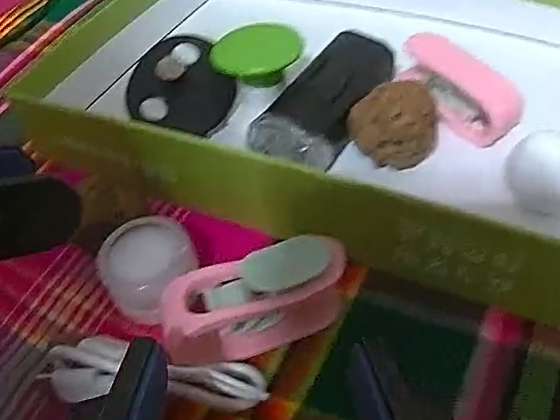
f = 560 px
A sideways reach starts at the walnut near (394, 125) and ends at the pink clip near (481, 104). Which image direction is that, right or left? right
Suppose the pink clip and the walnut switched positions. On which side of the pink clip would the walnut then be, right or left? right
